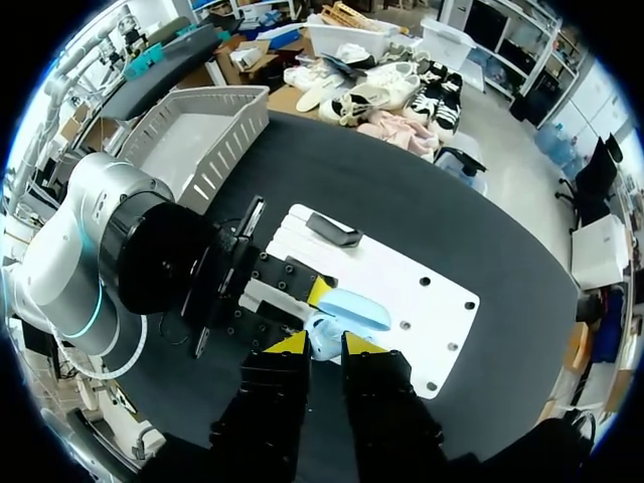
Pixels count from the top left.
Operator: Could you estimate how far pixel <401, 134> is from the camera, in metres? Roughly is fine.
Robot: ~0.50 metres
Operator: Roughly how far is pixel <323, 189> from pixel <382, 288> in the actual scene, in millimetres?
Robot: ~160 millimetres
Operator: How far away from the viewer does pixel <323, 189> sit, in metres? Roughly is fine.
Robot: ~0.30 metres
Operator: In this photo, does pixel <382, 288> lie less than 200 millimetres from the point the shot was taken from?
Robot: no
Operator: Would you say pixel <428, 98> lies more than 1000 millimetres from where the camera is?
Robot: no
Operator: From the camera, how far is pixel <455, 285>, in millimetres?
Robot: ~248 millimetres
